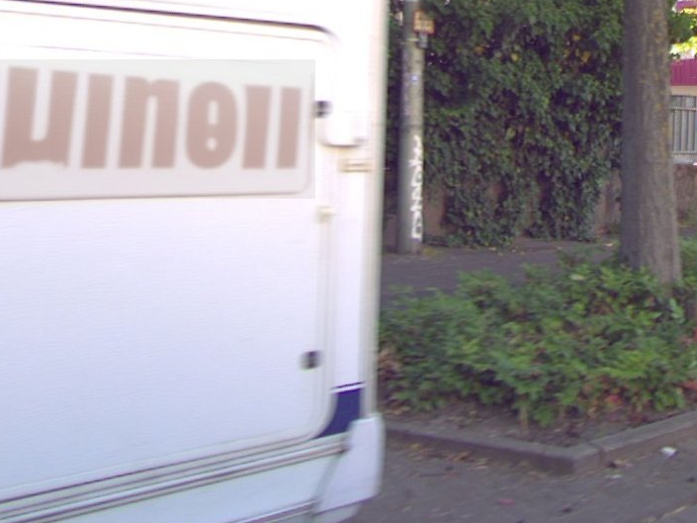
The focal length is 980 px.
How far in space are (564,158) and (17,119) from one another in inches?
363

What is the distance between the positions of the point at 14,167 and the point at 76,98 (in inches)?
8.0

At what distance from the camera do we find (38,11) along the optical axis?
222 centimetres

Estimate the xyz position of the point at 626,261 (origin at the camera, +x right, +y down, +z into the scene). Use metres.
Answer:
(1.74, 0.00, 6.02)

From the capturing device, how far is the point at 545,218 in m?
11.1

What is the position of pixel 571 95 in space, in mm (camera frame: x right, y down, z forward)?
(2460, -1742, 10462)

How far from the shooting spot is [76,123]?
7.79 feet

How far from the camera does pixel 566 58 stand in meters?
11.4

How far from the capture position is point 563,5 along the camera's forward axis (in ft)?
33.0

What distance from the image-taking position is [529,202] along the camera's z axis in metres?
10.9

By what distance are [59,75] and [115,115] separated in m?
0.16

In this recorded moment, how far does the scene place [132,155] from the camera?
8.06 ft

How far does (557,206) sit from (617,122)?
141cm

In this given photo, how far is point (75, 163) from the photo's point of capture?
2321 millimetres

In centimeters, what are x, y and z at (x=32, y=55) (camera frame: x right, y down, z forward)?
(-69, -44, 223)

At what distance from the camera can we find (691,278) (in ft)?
20.0
